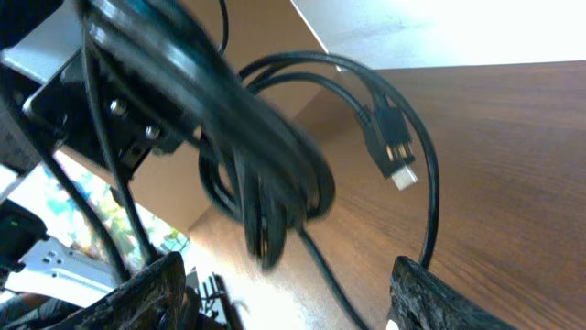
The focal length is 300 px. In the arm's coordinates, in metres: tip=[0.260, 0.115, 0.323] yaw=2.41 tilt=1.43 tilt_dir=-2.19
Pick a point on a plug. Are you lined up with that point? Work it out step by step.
Plug: pixel (387, 154)
Where the gripper would land if it went straight down: below the image
Offset right in the image ~ 0.040 m
Offset up in the image ~ 0.069 m
Image right, in the arm's axes = (cos(yaw), sin(yaw)) = (cos(2.41), sin(2.41)) = (-0.744, 0.668)
Image up, in the arm's axes = (-sin(yaw), cos(yaw)) = (-0.668, -0.744)
Move = offset right * image right + offset up * image up = 0.040 * (-0.744, 0.668) + 0.069 * (-0.668, -0.744) = (-0.076, -0.025) m
New position = tip + move = (0.260, 0.115) + (-0.076, -0.025) = (0.184, 0.090) m
Length of the move = sqrt((-0.076)**2 + (-0.025)**2) = 0.080 m
Lined up (within 0.02 m)? 0.080 >= 0.02, so no
